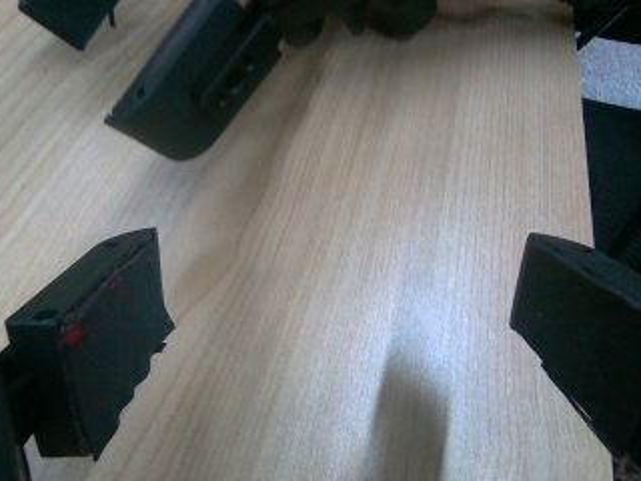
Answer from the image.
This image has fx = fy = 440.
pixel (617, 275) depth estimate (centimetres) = 8.1
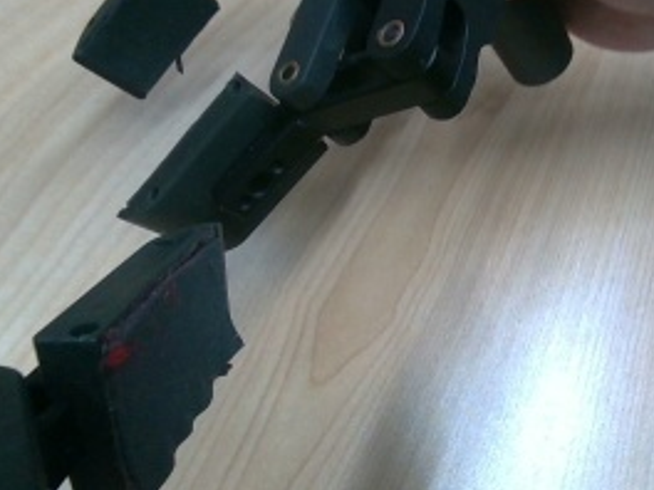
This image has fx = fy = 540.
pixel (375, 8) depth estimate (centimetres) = 11.6
